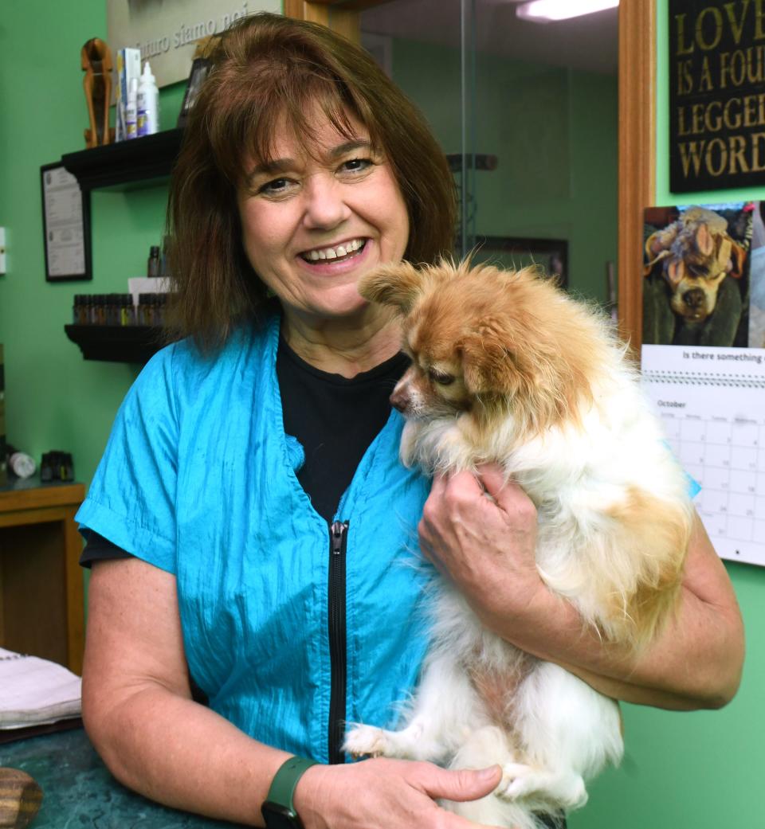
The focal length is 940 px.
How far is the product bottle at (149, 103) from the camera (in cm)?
343.2
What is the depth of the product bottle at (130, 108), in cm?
344.3
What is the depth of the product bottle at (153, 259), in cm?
353.9
